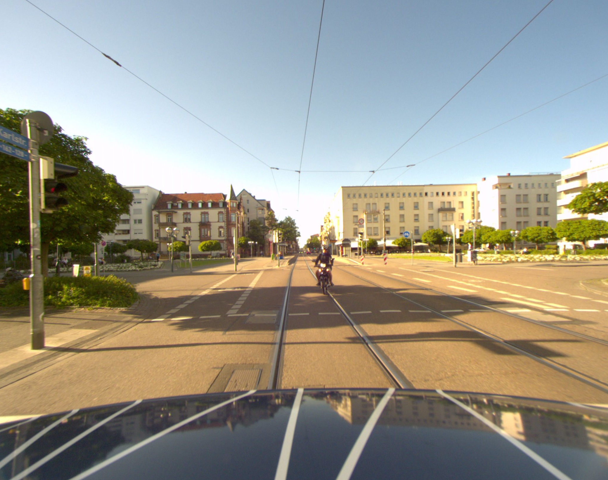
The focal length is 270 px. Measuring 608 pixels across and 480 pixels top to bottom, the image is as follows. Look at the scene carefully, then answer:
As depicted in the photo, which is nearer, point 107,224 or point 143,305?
point 143,305

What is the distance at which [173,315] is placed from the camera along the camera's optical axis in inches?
294

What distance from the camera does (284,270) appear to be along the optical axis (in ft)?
73.3

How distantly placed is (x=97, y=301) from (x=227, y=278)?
9.16 metres

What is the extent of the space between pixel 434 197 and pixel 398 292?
72025mm

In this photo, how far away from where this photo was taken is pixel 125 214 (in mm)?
11144

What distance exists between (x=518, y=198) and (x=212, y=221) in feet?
252

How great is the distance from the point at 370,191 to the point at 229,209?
125ft

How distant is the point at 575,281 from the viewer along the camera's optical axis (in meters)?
12.4

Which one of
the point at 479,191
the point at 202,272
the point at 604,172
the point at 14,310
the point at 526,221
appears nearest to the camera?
the point at 14,310

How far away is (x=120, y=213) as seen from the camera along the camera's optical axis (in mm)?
11293

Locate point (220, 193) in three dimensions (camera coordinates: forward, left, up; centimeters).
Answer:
(7767, 2403, 1321)

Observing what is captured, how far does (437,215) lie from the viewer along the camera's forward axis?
240 ft

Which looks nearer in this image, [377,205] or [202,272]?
[202,272]

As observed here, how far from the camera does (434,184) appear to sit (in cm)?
7333

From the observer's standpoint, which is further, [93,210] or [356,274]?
[356,274]

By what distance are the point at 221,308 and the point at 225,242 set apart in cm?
6766

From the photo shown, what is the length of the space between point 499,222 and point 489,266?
54.5 meters

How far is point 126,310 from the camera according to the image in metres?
7.86

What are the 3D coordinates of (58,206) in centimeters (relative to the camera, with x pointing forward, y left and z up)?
(480, 439, 58)

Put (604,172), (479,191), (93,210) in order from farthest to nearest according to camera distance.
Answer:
1. (479,191)
2. (604,172)
3. (93,210)

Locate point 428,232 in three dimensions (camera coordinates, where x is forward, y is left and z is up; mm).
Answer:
(65822, -30091, 1595)

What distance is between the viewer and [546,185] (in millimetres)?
66174
